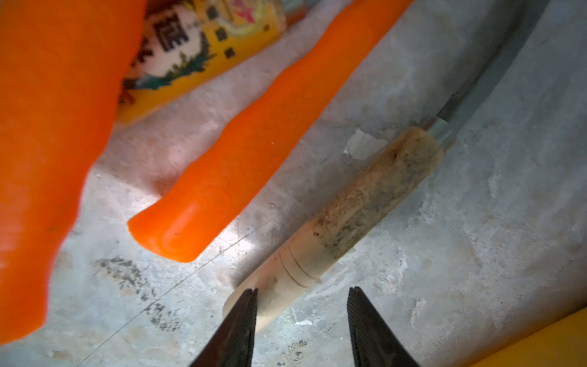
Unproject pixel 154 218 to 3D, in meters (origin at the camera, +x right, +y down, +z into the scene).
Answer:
(-0.057, 0.014, 0.081)

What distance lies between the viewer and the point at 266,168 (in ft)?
0.275

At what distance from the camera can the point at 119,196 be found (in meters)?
0.094

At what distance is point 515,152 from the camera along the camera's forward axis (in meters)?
0.113

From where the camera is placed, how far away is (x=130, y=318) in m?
0.116

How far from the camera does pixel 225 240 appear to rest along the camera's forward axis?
0.107 metres

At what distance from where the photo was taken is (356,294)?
86 mm

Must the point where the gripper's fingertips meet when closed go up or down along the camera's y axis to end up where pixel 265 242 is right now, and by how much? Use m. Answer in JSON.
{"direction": "up", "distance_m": 0.020}

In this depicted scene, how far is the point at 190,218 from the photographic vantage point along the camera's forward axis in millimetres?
82

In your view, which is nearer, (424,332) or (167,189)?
(167,189)

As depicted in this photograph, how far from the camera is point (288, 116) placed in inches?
3.04

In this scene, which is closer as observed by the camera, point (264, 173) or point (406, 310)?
point (264, 173)

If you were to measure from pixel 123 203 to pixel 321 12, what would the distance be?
116mm

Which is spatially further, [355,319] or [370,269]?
[370,269]

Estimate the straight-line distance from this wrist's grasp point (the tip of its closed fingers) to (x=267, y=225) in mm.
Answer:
36

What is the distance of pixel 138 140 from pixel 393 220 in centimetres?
13.1

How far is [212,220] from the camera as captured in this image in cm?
8.5

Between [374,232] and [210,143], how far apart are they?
0.097 meters

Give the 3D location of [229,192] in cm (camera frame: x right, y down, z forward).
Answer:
(-2.8, 0.4, 8.2)

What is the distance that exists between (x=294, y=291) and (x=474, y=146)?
4.57 inches

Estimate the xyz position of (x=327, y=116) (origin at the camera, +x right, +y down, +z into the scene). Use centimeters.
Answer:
(1.3, -2.8, 9.4)

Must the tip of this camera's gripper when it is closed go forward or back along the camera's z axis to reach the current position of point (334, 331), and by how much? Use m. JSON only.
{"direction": "forward", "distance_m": 0.045}

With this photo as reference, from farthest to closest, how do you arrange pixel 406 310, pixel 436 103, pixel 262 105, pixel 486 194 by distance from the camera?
pixel 406 310 → pixel 486 194 → pixel 436 103 → pixel 262 105

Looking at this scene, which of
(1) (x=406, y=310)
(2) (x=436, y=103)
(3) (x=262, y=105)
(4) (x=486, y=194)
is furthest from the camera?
(1) (x=406, y=310)

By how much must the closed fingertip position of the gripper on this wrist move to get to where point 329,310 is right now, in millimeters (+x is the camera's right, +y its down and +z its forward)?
(19, 27, 38)

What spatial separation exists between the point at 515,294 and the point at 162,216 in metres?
0.234

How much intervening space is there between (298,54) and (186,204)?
0.072m
